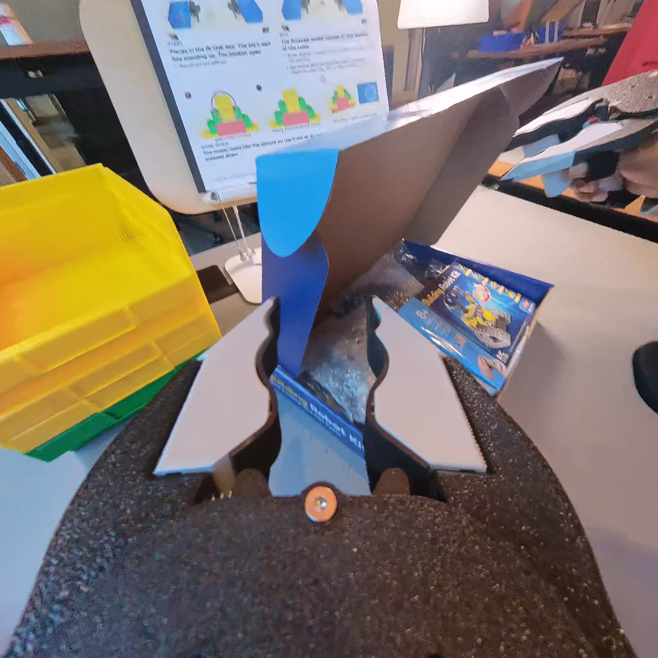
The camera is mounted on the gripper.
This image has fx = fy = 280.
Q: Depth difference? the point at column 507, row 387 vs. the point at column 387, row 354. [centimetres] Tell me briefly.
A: The gap is 23.3 cm.
